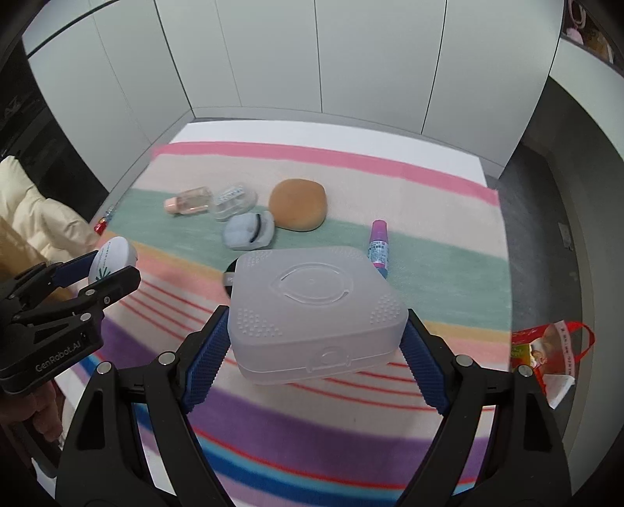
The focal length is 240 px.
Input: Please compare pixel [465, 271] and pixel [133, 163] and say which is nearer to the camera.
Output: pixel [465, 271]
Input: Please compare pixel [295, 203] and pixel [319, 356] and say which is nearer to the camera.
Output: pixel [319, 356]
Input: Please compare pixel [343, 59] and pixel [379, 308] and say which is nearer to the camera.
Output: pixel [379, 308]
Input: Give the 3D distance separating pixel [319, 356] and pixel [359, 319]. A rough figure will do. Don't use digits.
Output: twenty-three millimetres
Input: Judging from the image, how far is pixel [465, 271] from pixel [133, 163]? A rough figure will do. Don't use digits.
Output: one thousand four hundred eighty-four millimetres
